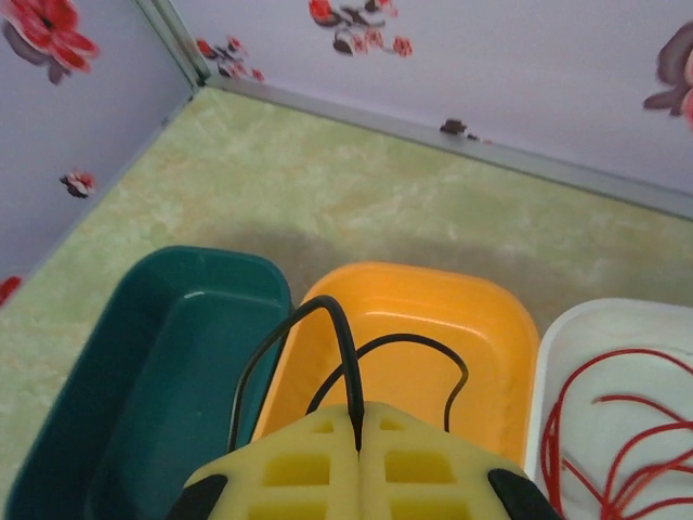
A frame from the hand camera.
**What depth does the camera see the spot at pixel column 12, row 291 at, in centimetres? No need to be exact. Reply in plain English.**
From the viewpoint of this photo, the spot at pixel column 12, row 291 is 54 cm away.

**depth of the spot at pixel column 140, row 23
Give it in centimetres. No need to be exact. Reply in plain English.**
The spot at pixel column 140, row 23 lies at roughly 54 cm from the camera.

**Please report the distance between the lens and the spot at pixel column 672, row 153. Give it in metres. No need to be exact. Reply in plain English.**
Looking through the camera, the spot at pixel column 672, row 153 is about 0.34 m away.

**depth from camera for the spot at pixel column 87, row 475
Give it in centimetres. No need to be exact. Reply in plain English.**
From the viewpoint of this photo, the spot at pixel column 87, row 475 is 34 cm away.

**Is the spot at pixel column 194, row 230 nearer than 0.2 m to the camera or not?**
nope

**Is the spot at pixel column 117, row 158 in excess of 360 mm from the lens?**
yep

